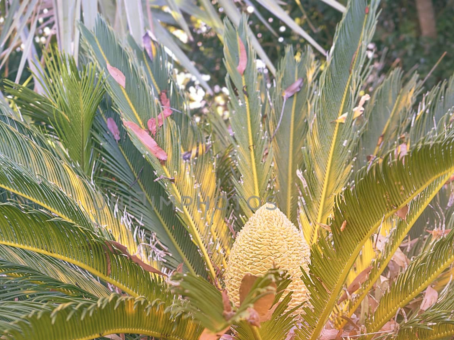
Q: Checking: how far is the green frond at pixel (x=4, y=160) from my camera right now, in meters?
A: Somewhere near 1.916m.
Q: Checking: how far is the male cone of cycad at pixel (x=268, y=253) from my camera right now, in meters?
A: Somewhere near 1.972m.
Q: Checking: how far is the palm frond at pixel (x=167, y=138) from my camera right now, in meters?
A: Somewhere near 2.182m.
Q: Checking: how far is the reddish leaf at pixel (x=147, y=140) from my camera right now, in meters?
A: Somewhere near 2.165m.
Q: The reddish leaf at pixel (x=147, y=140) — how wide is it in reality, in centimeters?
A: It's about 3.0cm across.
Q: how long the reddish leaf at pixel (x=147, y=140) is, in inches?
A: 5.8in or so.
